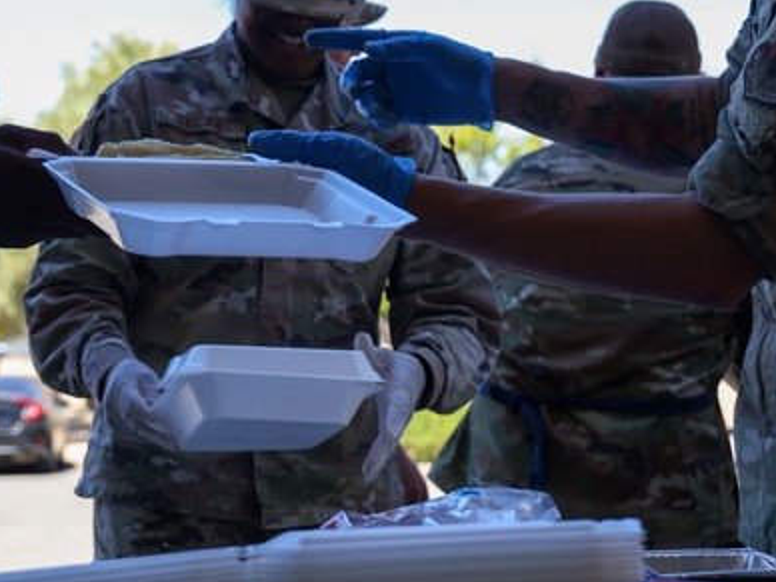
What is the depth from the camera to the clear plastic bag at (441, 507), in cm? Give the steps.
Edges: (322, 525), (561, 517)
Real span parallel to the image plane ~ 27.0 cm
Span in pixels = sqrt((561 - 322)**2 + (525 - 517)**2) = 239 px
Focal length ~ 1870 px
Distance from the camera = focal length * real span / span in pixels = 1870 * 27.0 / 239 = 211.3 cm
